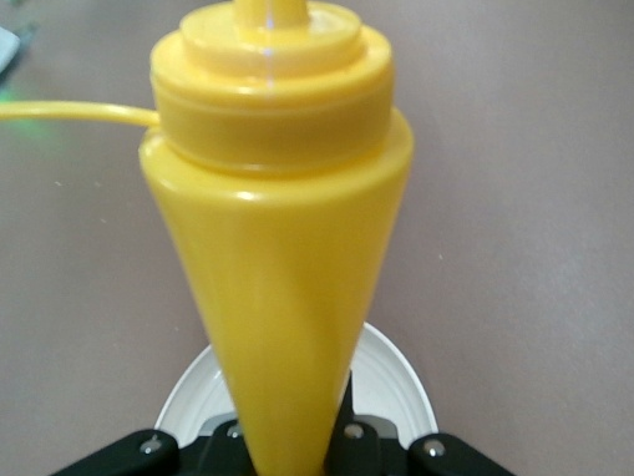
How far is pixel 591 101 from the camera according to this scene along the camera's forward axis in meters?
0.325

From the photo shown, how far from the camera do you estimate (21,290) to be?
52.0cm

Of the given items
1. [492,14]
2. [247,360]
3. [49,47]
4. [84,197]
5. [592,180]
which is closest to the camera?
[247,360]

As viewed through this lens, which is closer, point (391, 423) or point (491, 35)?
point (391, 423)

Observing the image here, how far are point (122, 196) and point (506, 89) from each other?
15.47 inches

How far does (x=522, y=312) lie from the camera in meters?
0.284

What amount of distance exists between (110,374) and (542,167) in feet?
1.227

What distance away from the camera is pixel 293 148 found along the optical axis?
0.229ft

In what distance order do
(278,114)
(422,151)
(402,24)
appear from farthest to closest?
(402,24), (422,151), (278,114)

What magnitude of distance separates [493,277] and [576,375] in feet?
0.240

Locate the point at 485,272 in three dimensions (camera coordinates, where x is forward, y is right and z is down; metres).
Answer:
(0.305, 0.108, 0.022)

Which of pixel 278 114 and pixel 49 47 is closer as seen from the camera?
pixel 278 114

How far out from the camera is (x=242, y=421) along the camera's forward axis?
109 mm

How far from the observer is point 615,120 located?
311mm

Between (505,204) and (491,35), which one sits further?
(491,35)

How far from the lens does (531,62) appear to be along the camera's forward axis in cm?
36.3

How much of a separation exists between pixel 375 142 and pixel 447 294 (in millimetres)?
251

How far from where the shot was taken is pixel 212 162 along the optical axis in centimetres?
7.2

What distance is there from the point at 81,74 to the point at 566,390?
727 millimetres

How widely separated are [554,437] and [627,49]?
0.901 feet

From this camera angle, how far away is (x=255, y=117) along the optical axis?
0.067 metres

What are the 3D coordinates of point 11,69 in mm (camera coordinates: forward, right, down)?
(830, -518, -287)

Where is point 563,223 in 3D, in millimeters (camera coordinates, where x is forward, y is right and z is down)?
(296, 156, -9)
